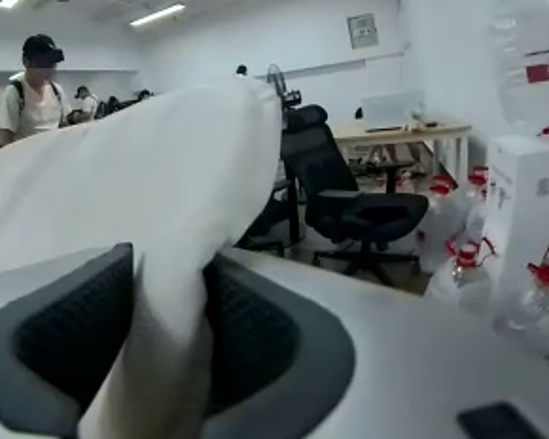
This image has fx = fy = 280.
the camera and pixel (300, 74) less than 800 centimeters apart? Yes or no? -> yes
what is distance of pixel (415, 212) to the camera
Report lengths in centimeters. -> around 165.6 centimeters
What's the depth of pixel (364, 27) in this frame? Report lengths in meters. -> around 4.799 meters
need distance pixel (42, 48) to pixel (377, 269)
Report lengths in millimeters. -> around 2271 millimeters
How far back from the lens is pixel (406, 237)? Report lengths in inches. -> around 81.3 inches
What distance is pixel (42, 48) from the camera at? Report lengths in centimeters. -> around 91.4 centimeters
